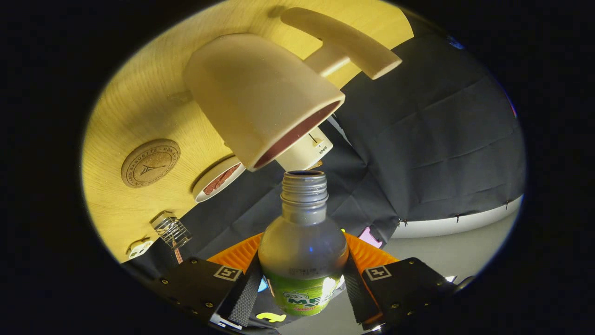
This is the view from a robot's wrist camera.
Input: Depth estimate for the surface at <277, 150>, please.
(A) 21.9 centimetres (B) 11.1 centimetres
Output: B
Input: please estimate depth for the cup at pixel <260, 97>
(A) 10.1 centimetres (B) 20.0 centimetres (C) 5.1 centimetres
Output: C
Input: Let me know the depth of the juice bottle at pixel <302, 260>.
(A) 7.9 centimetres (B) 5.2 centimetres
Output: A
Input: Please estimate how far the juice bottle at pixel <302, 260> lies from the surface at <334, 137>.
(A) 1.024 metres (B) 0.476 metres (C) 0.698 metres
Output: A
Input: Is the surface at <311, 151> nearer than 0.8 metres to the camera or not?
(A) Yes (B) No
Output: A
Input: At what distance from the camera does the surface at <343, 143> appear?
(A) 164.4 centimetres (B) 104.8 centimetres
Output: B
